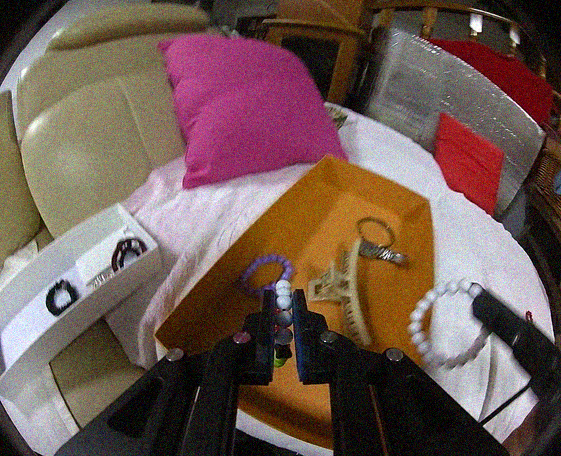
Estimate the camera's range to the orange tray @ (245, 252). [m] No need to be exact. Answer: 0.22 m.
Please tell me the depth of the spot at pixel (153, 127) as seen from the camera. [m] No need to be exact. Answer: 0.31 m.
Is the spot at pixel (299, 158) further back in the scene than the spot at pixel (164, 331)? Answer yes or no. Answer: Yes.
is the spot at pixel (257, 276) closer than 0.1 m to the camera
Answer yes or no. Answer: No.
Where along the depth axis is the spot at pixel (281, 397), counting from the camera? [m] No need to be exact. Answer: 0.15 m.
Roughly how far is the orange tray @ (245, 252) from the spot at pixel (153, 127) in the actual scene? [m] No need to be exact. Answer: 0.31 m.
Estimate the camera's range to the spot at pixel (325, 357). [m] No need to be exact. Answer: 0.07 m.
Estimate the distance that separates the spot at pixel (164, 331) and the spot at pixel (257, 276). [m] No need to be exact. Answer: 0.12 m.
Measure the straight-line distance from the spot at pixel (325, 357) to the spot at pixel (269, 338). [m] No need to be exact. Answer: 0.02 m.
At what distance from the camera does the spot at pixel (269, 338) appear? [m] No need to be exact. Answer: 0.08 m.
